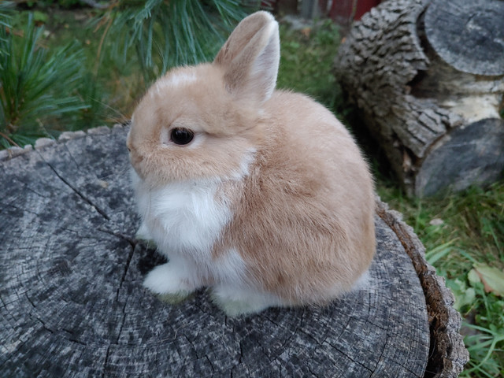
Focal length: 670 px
**the depth at the baby bunny? Use a full sentence.**
The distance between the lens and the baby bunny is 344 mm.

**I wonder if point (70, 218) is further away from the camera than point (190, 54). Return a boolean.**
false

**How far back from the lens is point (79, 316)? Tell me briefly.**
The scene depth at point (79, 316) is 360 mm.

**Determine the distance from point (156, 295) to the baby bunny at (248, 182). Use a full sentence.**
The real-world distance between point (156, 295) and the baby bunny at (248, 182) is approximately 88 mm.

**What's the 3D distance point (190, 54) to point (79, 316)? Tell me briefly.**
The distance from point (190, 54) to point (79, 316) is 222 mm.

**For this image, determine the depth of point (156, 295). Tell me briefly.**
The distance between the lens and point (156, 295) is 376 mm.

